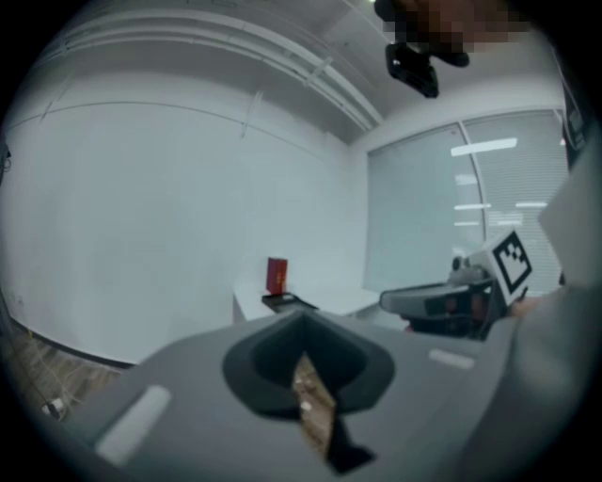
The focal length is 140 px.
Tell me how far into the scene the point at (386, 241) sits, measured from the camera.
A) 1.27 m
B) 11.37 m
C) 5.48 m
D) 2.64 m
A)
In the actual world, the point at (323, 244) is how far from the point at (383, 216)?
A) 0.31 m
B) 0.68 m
B)
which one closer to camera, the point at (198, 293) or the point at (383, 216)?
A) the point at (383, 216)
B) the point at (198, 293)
B)
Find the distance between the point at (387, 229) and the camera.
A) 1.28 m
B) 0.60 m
A)
